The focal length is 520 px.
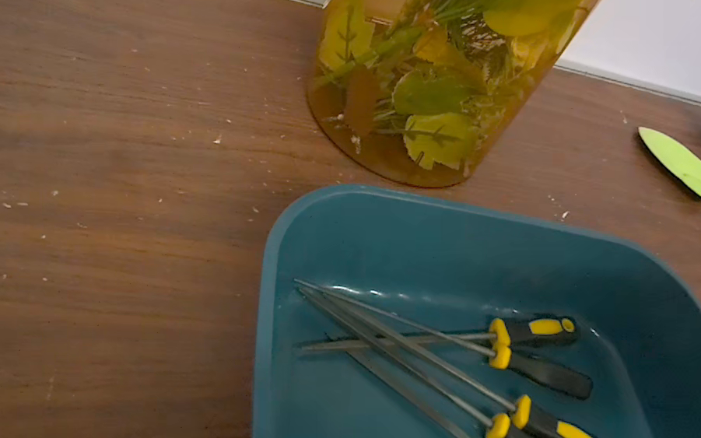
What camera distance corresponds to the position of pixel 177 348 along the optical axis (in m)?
0.249

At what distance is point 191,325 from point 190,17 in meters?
0.233

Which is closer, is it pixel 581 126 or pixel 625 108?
pixel 581 126

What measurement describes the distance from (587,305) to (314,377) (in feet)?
0.594

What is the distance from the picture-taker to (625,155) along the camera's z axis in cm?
48.9

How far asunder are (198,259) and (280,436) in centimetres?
9.5

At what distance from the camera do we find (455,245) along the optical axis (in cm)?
28.7

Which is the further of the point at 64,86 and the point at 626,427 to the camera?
the point at 64,86

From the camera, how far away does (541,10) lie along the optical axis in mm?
276

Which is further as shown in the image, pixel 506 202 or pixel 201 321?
pixel 506 202

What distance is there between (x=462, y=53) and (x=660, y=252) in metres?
0.254

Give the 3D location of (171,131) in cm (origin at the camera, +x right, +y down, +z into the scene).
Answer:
(-10.6, -4.8, 32.6)

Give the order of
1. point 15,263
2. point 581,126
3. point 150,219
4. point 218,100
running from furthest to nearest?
point 581,126
point 218,100
point 150,219
point 15,263

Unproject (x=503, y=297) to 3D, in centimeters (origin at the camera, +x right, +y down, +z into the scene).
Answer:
(9.5, 4.6, 31.4)

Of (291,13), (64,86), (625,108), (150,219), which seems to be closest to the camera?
(150,219)

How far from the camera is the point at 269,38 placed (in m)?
0.409

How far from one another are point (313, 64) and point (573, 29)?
0.186 metres

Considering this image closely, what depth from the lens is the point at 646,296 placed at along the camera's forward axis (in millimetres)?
300

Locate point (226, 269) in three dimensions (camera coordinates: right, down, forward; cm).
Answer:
(-6.4, 2.6, 28.0)

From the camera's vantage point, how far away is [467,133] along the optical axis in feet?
1.146

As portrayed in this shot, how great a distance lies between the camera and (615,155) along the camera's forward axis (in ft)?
1.587

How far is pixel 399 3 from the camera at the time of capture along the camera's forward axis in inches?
11.94

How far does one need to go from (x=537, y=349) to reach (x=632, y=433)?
2.73 inches
